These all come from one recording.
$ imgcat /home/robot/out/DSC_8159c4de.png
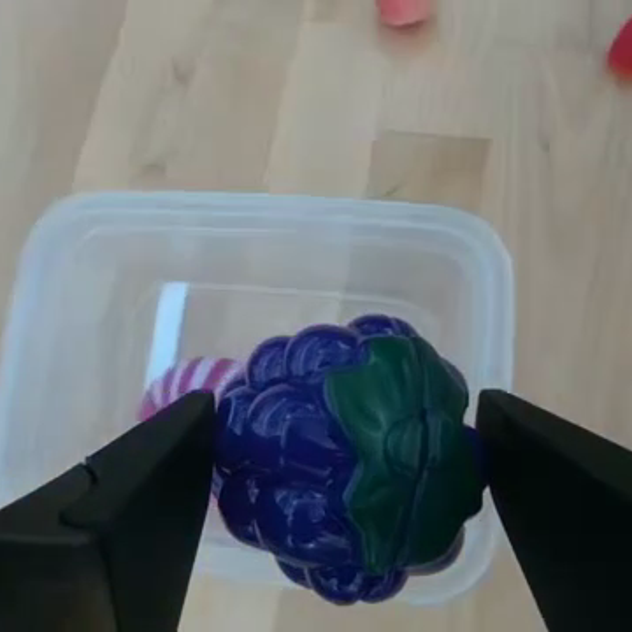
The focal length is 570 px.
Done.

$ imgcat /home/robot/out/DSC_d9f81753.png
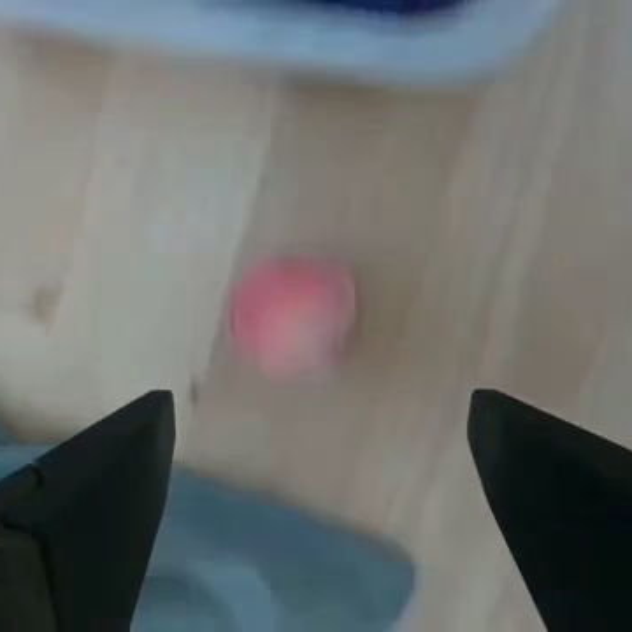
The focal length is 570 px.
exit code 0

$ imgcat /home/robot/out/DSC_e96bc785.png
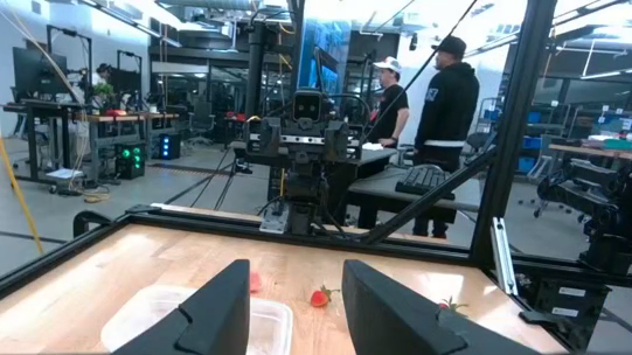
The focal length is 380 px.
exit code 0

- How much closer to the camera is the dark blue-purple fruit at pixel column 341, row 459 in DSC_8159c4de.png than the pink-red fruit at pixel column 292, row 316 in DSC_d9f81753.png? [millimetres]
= 49
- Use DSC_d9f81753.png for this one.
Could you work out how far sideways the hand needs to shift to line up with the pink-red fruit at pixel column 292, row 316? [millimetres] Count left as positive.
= 6
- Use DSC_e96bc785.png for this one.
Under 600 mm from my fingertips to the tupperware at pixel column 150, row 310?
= Yes
